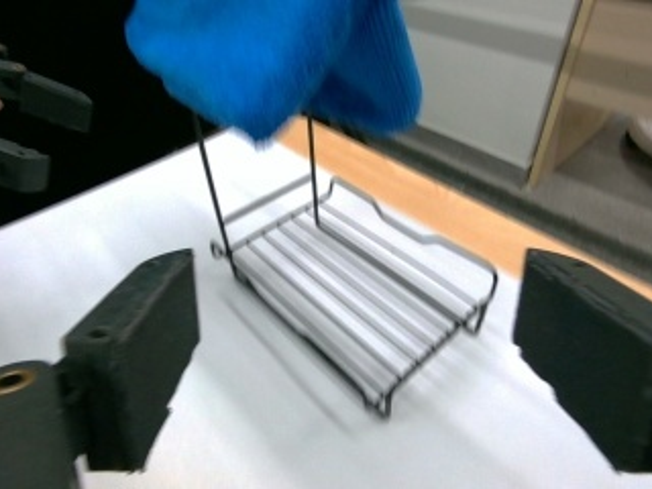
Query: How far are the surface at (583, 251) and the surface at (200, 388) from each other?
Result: roughly 1.27 meters
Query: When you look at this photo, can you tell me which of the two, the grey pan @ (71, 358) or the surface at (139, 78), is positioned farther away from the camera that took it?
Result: I'd need a view that shows the grey pan, and this one doesn't.
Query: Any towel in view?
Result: yes
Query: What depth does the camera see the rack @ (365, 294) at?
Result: 0.40 meters, roughly.
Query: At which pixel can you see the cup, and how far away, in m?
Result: I can't tell, because I don't see any cup.
